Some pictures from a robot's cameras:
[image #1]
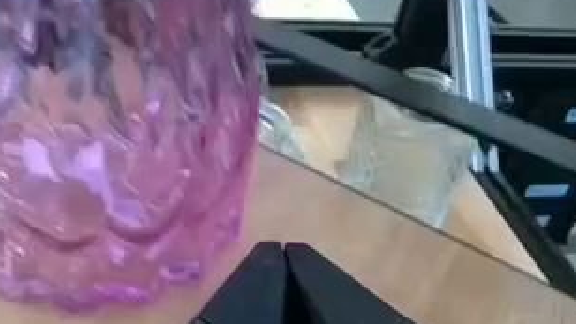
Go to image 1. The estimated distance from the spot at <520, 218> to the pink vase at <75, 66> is 35.3 cm.
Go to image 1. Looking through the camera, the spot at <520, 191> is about 60.7 cm away.
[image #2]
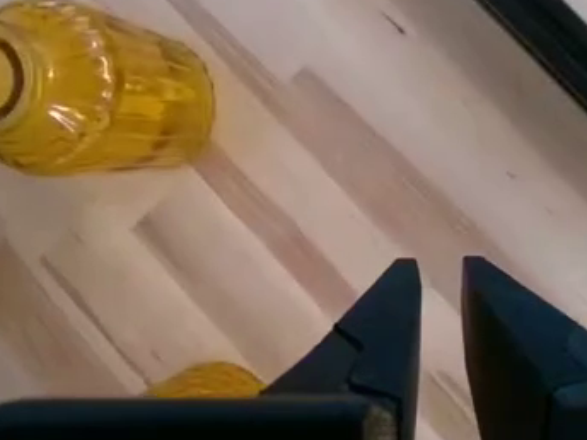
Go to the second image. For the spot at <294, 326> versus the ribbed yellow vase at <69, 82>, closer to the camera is the ribbed yellow vase at <69, 82>.
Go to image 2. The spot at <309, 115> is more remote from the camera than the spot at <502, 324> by 17.3 cm.
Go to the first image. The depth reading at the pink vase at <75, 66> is 8.8 cm.
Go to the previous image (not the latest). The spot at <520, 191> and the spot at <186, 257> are 55.3 cm apart.
